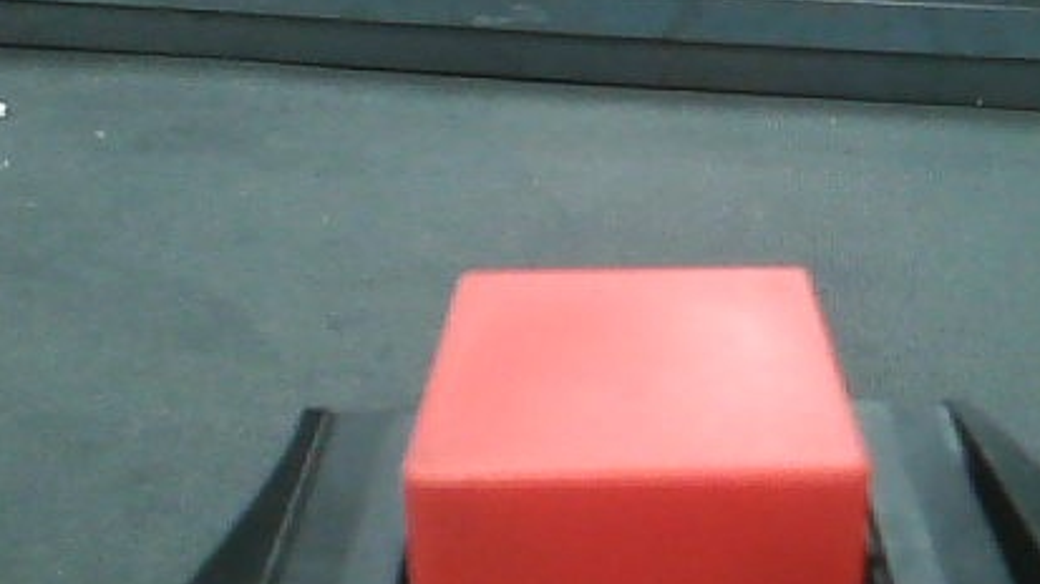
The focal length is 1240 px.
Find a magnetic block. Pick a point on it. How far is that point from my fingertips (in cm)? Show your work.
Where the fingertips would meet: at (621, 459), depth ~ 12.0 cm
Magnetic block: at (635, 469), depth ~ 8.8 cm
Forward = object depth - fingertip depth = 8.8 - 12.0 = -3.2 cm
Right of the fingertips ~ 0.1 cm
Down from the fingertips ~ -0.7 cm
Distance = sqrt(forward**2 + right**2 + down**2) = sqrt((-3.2)**2 + 0.1**2 + (-0.7)**2) = 3.3 cm
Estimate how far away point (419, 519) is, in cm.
9.1
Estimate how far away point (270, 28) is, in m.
1.003
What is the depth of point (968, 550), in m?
0.094
